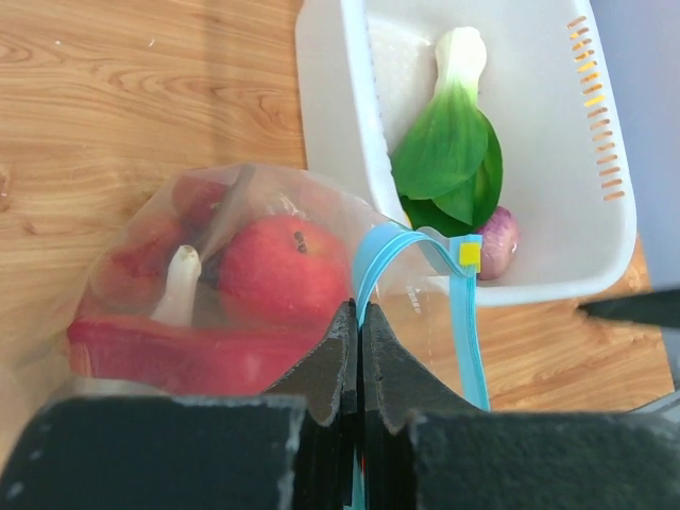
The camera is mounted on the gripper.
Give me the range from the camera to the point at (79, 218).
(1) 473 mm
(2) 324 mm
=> (2)
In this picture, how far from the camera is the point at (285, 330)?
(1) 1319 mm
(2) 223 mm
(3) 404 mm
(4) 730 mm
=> (2)
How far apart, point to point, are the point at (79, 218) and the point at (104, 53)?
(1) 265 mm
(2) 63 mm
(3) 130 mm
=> (3)
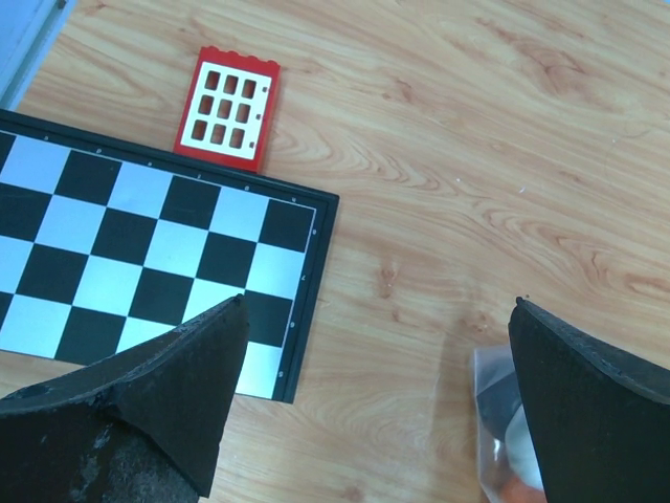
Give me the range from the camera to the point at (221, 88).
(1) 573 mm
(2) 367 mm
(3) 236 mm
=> (2)
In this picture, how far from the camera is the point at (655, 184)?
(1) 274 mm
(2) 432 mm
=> (2)
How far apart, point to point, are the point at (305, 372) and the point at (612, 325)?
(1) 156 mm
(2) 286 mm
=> (2)
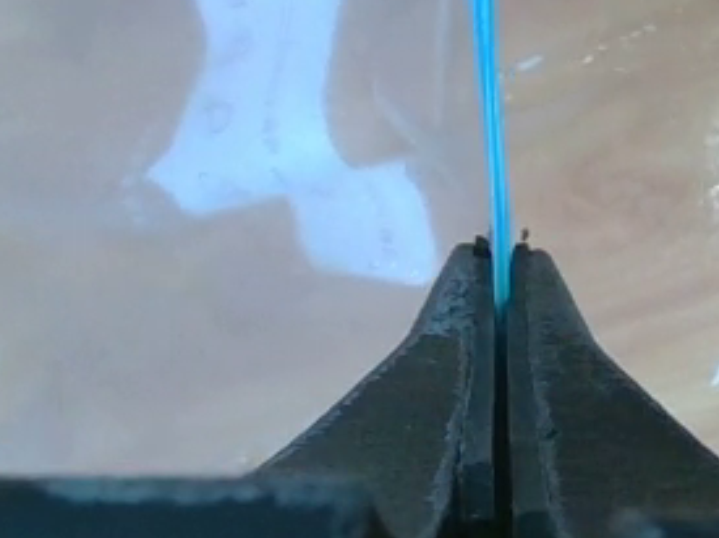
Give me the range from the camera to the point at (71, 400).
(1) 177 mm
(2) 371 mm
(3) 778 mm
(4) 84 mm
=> (2)
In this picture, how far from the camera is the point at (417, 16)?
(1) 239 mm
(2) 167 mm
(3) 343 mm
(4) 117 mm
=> (3)
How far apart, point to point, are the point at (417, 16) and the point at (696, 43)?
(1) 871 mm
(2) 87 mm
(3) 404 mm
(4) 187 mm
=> (2)
